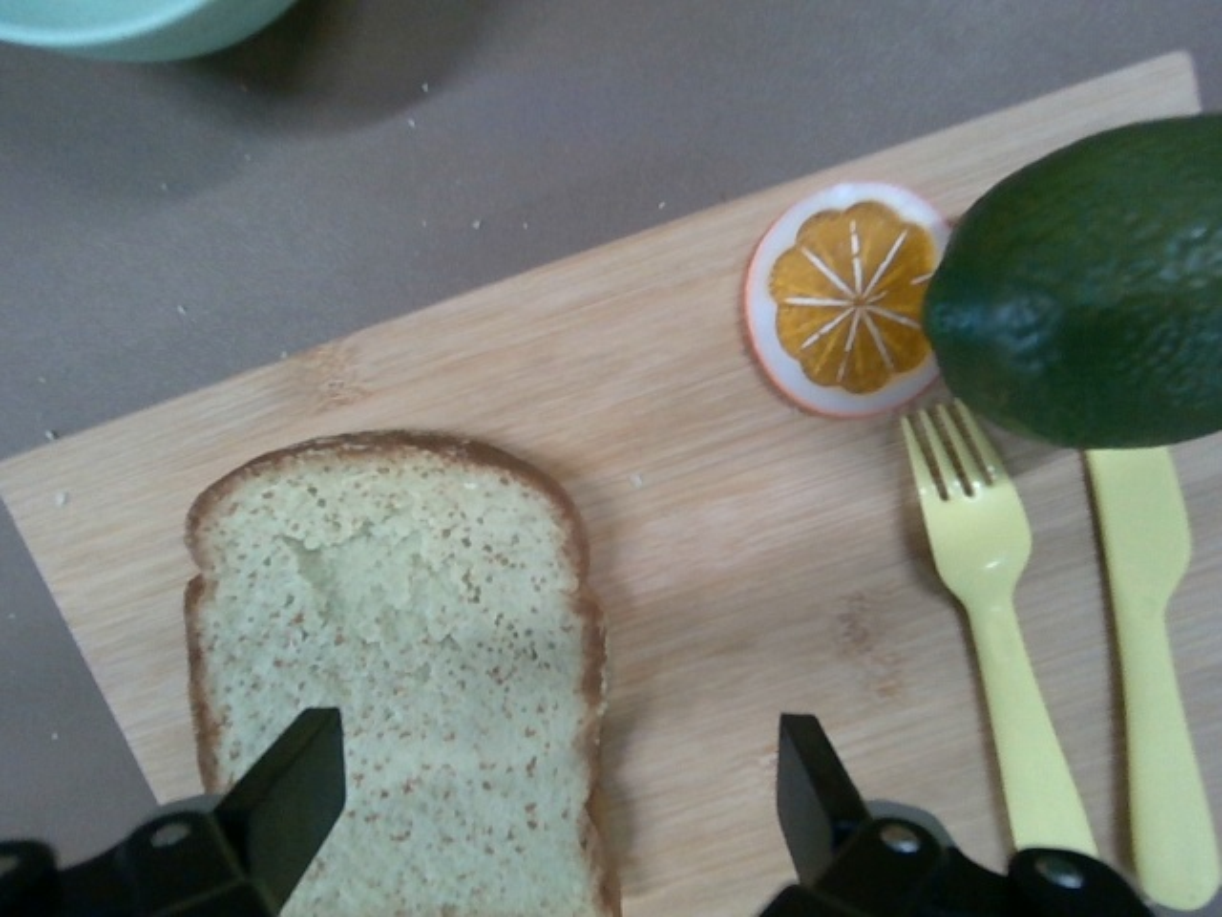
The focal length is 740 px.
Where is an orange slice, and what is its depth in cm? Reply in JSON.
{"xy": [842, 268], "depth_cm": 18.5}
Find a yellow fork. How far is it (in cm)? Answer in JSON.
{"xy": [974, 514], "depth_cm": 19.3}
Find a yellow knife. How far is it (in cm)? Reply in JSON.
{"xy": [1138, 501], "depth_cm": 19.7}
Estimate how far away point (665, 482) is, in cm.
20.0
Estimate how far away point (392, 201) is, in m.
0.199
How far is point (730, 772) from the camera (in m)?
0.216
